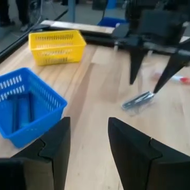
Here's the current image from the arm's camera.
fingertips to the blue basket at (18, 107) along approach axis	227 mm
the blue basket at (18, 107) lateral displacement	Left by 128 mm
